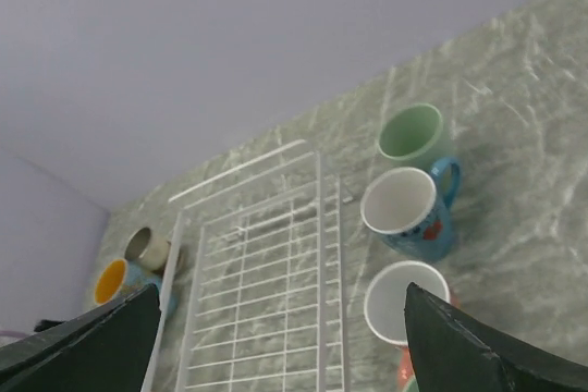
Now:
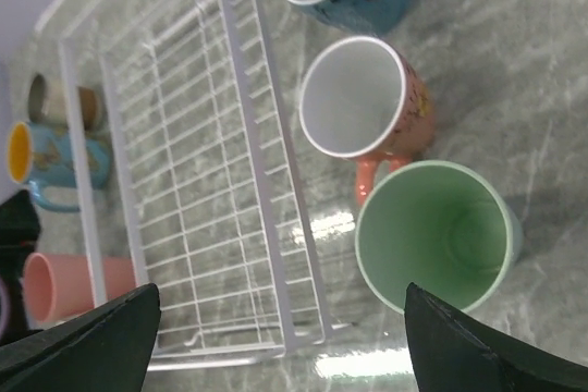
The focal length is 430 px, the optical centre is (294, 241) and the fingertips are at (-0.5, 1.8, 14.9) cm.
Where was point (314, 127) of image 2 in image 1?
[372, 314]
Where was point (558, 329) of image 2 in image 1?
out of view
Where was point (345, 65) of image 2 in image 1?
[404, 278]
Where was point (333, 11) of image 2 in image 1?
[399, 241]
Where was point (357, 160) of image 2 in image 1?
[404, 349]
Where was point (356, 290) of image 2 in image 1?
out of view
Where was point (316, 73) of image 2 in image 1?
[383, 278]
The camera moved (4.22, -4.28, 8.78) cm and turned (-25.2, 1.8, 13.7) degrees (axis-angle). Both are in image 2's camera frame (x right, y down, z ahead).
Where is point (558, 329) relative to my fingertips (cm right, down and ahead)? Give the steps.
Same point in image 1: out of view, so can't triangulate
Estimated depth ≈ 30.7 cm
Right of the camera ≈ 19.1 cm
Down from the camera ≈ 6.4 cm
From the fingertips = (right, down, depth) - fingertips = (19.1, 6.4, 30.7) - (-0.5, 1.8, 14.9) = (19.6, 4.6, 15.8) cm
Between the fingers? no
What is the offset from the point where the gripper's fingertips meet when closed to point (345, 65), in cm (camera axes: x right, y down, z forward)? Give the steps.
Same point in image 1: (404, 278)
Lens distortion: small
With the camera's turn undone = (404, 278) rotated by (25.2, -1.8, -13.7) degrees = (379, 56)
Parallax in x = 379 - 345 = 34 px
Pixels from centre = 379 - 294 = 85 px
Depth = (focal length × move right - pixels from centre × move ahead) / parallax = (430 × 4.22 - 85 × 8.78) / 34 = (1814.6 - 746.3) / 34 = 1068.3 / 34 = 31.4 cm
Right of the camera = (x - centre x) × depth / focal length = (345 - 294) × 31.4 / 430 = 3.7 cm
Down from the camera = (y - centre y) × depth / focal length = (65 - 241) × 31.4 / 430 = -12.9 cm
From the fingertips = (right, down, depth) - fingertips = (3.7, -12.9, 31.4) - (-0.5, 1.8, 14.9) = (4.2, -14.7, 16.5) cm
Between the fingers? no
